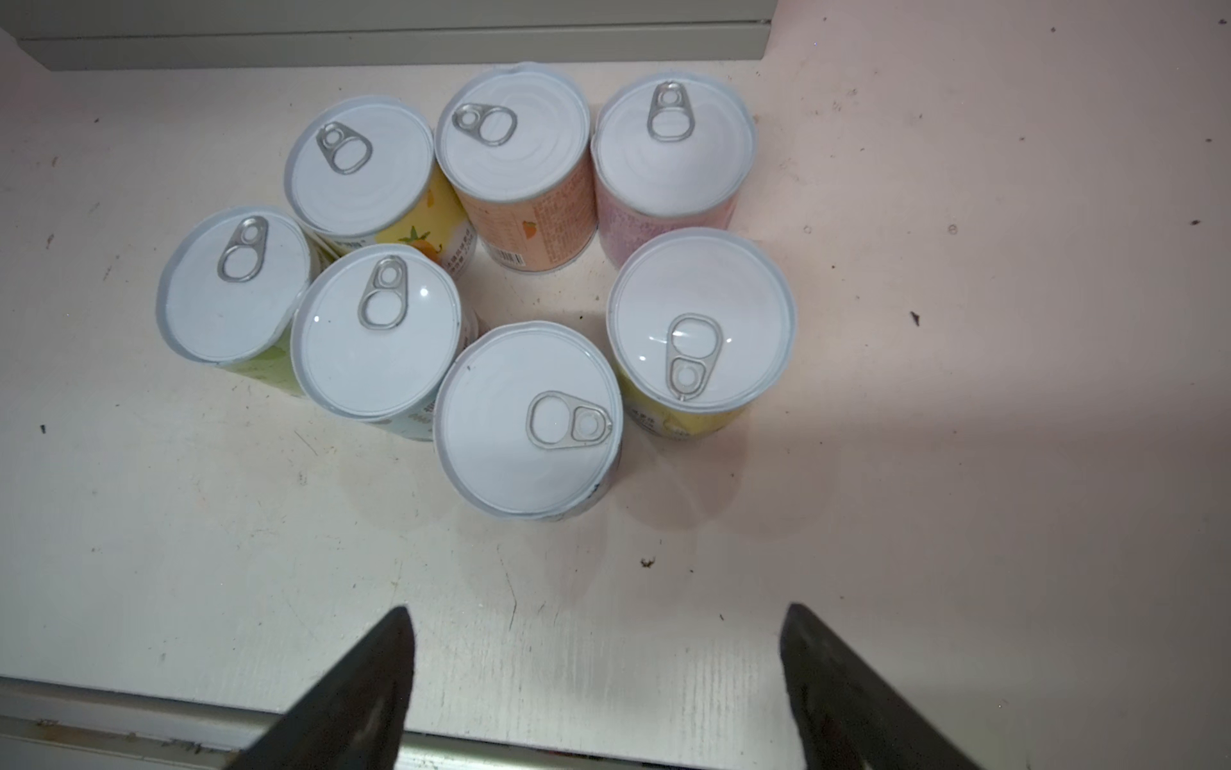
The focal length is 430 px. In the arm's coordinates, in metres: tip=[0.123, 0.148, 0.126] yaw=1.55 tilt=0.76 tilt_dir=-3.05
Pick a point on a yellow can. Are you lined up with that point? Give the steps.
Yellow can: pixel (369, 190)
Where the gripper would land if lowered vertically: (611, 570)
Offset right in the image ≈ -0.108 m
Offset up in the image ≈ 0.161 m
Image right, in the arm's axes = (cos(yaw), sin(yaw)) = (cos(1.55), sin(1.55)) = (0.021, 1.000)
Image up, in the arm's axes = (-sin(yaw), cos(yaw)) = (-1.000, 0.021)
Move = offset right · image right + offset up · image up = -0.108 · (0.021, 1.000) + 0.161 · (-1.000, 0.021) = (-0.163, -0.105) m
Goal = tip + move = (0.123, 0.148) + (-0.163, -0.105) = (-0.040, 0.043) m
Distance to move = √((-0.163)² + (-0.105)²) = 0.194 m
Lined up (within 0.02 m)? 0.194 ≥ 0.02, so no
